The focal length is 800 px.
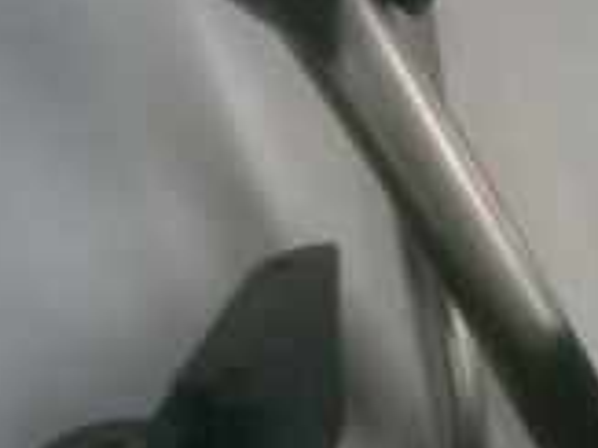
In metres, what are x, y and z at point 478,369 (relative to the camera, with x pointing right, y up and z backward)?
(0.028, -0.023, -0.121)

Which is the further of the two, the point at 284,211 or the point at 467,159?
the point at 284,211

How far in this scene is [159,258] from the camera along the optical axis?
116 millimetres

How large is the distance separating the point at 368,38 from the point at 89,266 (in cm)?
4.9

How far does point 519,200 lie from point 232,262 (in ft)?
0.173

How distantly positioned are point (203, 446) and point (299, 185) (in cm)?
6.5

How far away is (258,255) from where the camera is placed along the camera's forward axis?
120 millimetres

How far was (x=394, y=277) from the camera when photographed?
12.5 cm

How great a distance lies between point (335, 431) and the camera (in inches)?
3.59

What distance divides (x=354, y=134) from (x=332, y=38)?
0.012 metres

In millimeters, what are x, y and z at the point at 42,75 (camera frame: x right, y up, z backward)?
(-35, 21, -122)

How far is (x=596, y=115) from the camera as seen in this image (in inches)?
5.98

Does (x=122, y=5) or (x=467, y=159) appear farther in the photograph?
(x=122, y=5)

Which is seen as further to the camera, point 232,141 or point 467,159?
point 232,141

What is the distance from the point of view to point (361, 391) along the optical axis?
0.381 feet

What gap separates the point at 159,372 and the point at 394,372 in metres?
0.033

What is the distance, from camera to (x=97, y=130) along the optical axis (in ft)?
0.398

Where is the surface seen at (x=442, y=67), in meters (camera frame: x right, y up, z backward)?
(0.026, 0.028, -0.144)

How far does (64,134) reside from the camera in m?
0.120

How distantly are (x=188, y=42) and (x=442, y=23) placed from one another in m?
0.048

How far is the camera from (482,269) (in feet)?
0.266
